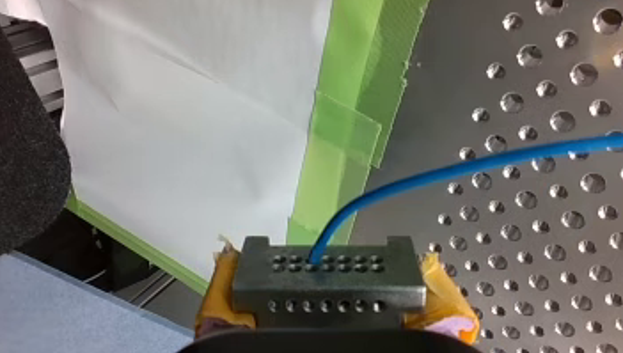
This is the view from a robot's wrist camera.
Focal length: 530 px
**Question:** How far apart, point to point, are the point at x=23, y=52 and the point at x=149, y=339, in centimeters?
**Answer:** 26.5 cm

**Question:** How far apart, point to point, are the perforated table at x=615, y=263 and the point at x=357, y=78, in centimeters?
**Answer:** 13.7 cm

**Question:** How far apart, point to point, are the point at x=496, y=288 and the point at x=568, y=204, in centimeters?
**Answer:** 6.4 cm

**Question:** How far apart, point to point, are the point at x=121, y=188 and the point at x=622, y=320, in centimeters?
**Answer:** 37.3 cm

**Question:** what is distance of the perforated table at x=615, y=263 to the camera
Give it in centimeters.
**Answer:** 22.3 cm

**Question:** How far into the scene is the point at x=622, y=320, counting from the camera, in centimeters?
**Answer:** 23.5 cm

